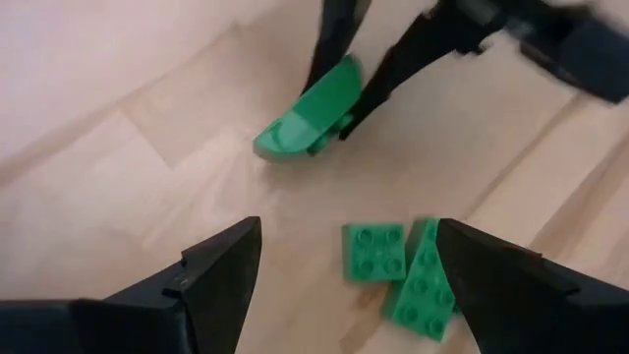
Prompt: What's the minimum gripper opening that fits around the green block at pixel (374,262)? In inches, please.
Response: 1.3in

